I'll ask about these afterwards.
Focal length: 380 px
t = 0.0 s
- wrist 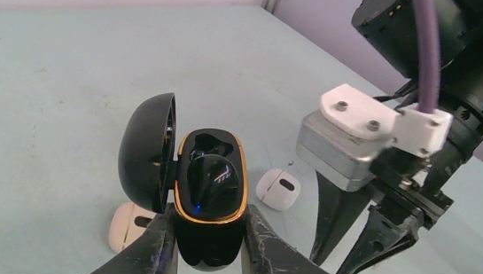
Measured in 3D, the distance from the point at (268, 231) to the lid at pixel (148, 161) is 4.1cm.
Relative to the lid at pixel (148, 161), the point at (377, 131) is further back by 8.2cm.
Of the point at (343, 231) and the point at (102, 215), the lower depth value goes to the point at (343, 231).
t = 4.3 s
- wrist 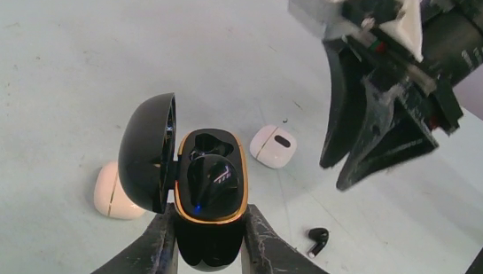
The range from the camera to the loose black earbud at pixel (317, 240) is 34.8cm.
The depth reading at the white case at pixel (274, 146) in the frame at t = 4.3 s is 39.9cm.
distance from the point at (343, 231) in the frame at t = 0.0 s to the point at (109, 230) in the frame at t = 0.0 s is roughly 19.5cm
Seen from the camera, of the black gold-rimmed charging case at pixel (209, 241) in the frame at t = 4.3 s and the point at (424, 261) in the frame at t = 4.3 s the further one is the point at (424, 261) in the frame at t = 4.3 s.
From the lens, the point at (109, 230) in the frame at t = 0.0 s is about 31.9cm away.
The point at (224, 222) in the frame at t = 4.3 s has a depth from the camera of 10.8cm.
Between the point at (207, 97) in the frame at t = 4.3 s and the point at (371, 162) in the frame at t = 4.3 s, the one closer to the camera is the point at (371, 162) in the frame at t = 4.3 s.
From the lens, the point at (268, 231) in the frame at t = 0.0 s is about 11.3cm away.
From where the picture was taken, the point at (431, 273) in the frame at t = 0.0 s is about 42.4cm away.
